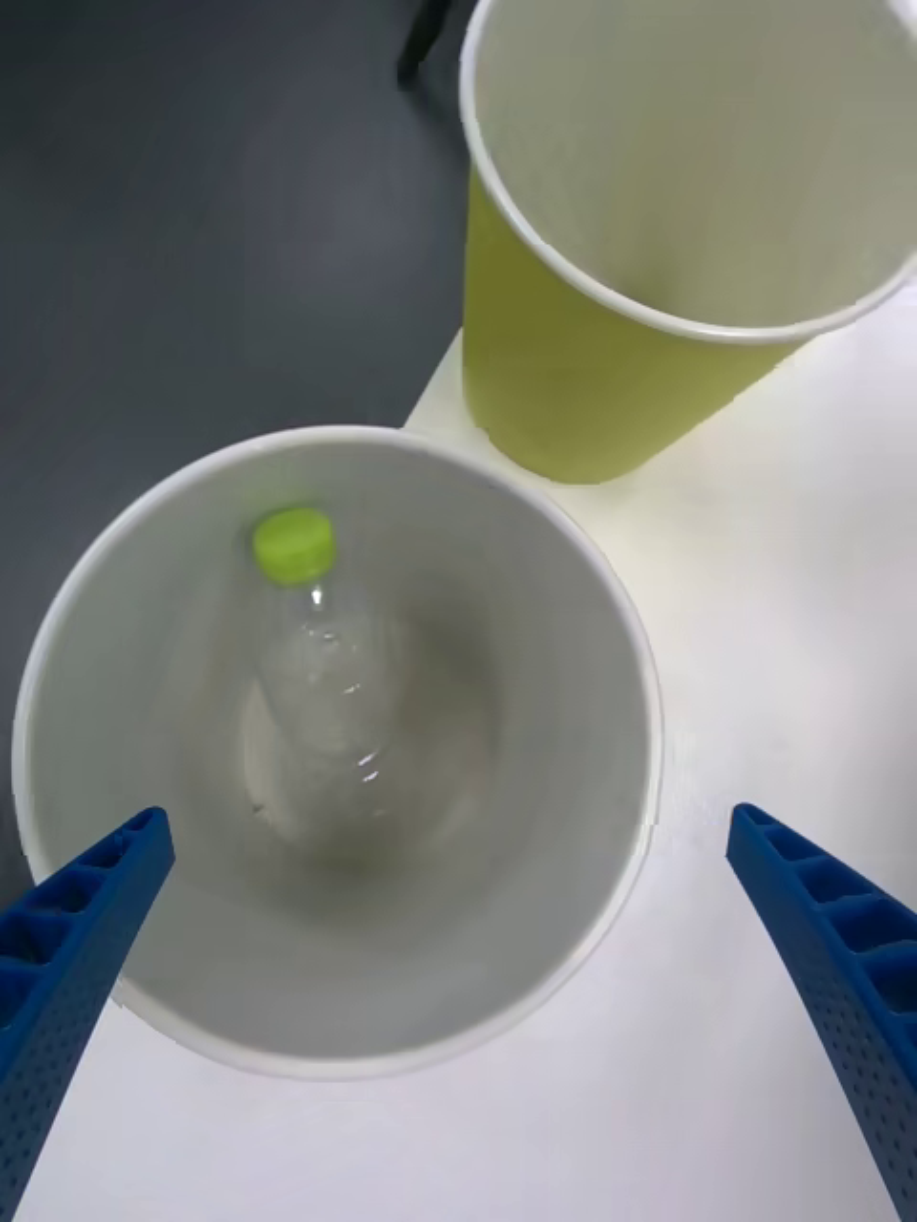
<question>Please work out how wide the lime-green cap is. Tell me briefly.</question>
<answer>The width across the lime-green cap works out to 0.031 meters.</answer>
<question>How far from the camera would you say the lime-green cap is? Tell me briefly.</question>
<answer>Looking through the camera, the lime-green cap is about 0.289 meters away.</answer>
